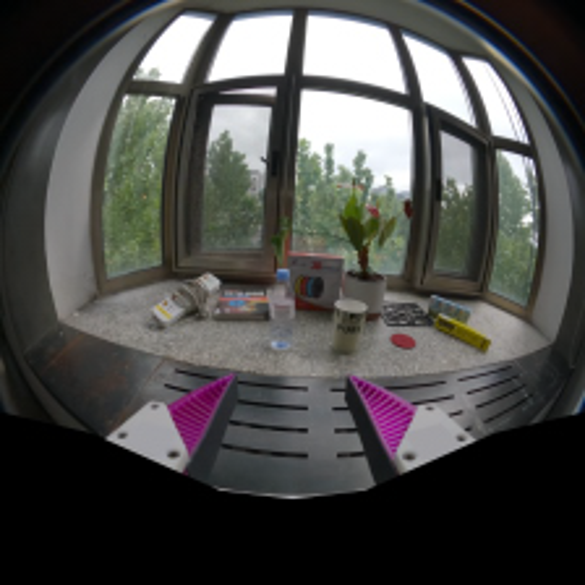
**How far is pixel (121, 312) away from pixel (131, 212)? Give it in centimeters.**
53.3

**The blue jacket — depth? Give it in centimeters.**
Not in view.

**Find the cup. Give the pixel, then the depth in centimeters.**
(351, 325), 57.9 cm

